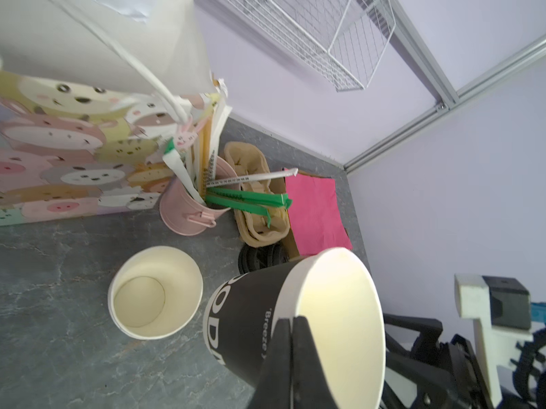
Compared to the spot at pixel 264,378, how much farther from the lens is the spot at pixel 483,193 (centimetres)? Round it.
52 cm more distance.
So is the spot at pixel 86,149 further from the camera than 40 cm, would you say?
No.
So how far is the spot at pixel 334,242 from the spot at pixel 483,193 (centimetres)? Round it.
Around 43 cm.
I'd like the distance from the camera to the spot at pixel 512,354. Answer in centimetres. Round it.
I'd say 16 cm.
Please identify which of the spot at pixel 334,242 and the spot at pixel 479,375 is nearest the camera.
The spot at pixel 479,375.
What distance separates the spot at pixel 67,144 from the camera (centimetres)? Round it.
It's about 18 cm away.
